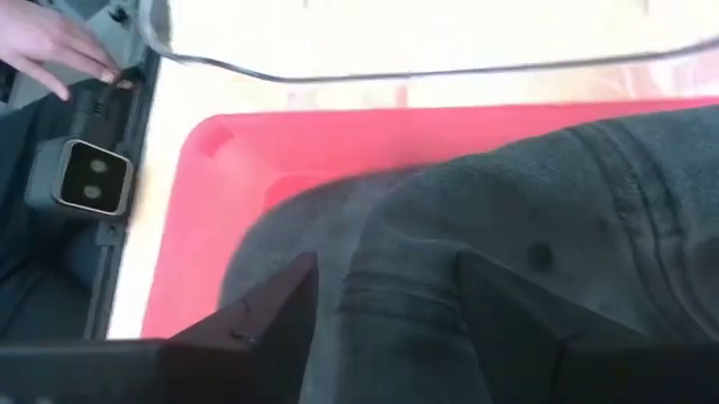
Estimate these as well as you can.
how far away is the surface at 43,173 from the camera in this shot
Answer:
Somewhere near 22.5 cm.
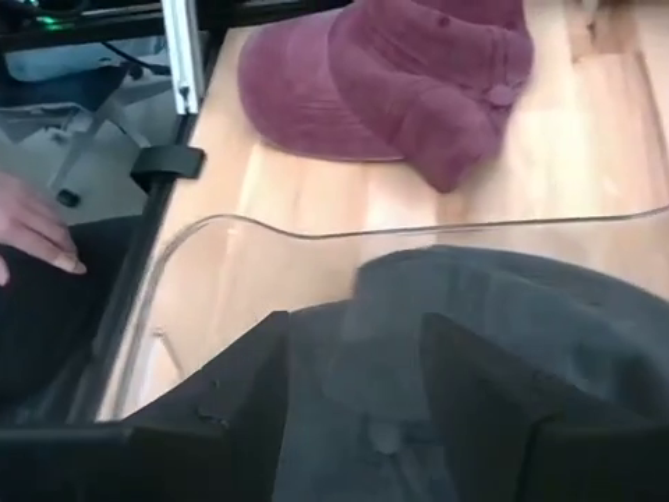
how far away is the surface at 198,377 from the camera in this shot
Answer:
Somewhere near 6.9 cm.
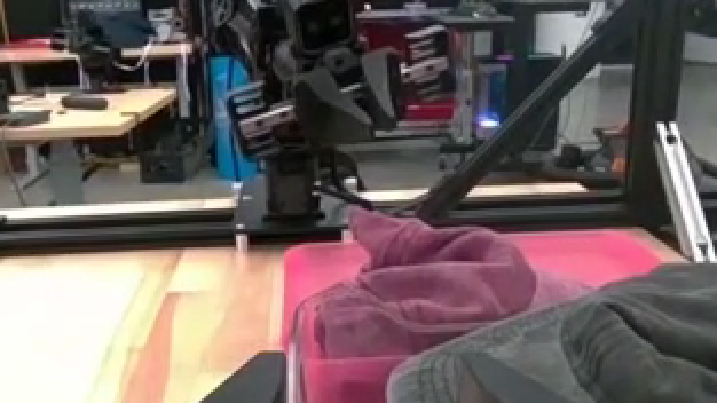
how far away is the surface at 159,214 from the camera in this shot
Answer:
Somewhere near 82.6 cm.
